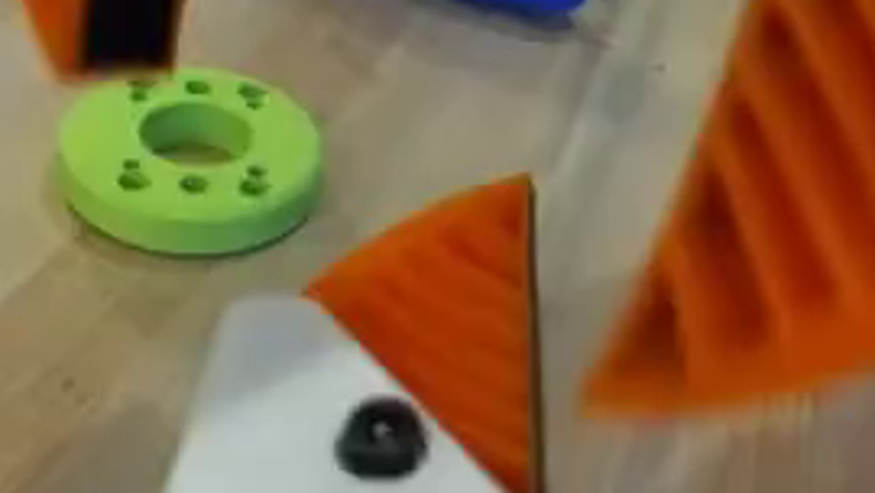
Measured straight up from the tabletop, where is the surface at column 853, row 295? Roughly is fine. Its height is 21cm.
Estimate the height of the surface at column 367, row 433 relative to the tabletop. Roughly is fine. It's 17cm up.
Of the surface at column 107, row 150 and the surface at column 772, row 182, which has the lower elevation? It's the surface at column 107, row 150.
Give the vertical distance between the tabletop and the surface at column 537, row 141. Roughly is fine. Its height is 0cm.
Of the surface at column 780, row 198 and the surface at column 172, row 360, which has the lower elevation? The surface at column 172, row 360 is lower.
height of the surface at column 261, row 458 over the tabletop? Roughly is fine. It's 17cm up.
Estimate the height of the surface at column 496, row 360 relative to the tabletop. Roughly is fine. It's 17cm up.
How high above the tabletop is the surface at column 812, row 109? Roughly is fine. Its height is 22cm.
